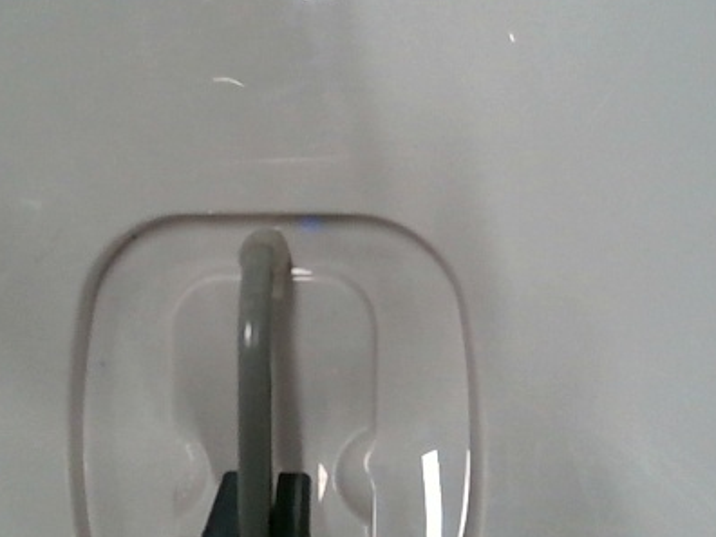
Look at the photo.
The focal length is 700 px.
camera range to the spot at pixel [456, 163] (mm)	154
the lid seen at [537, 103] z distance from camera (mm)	152
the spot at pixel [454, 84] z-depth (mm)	151
